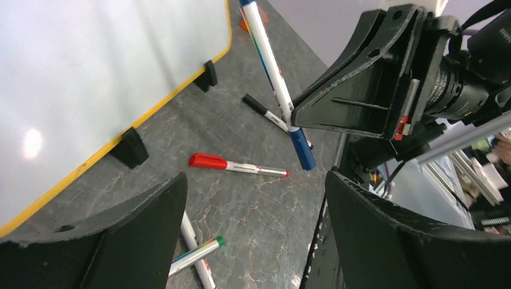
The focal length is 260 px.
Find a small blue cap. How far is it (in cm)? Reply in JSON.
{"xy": [305, 156], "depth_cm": 20.5}
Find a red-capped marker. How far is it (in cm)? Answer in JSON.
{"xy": [206, 161], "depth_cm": 27.4}
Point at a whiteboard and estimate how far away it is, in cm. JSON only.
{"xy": [98, 55], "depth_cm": 18.1}
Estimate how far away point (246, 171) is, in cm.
31.0
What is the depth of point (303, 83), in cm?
54.9
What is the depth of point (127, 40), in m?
0.203
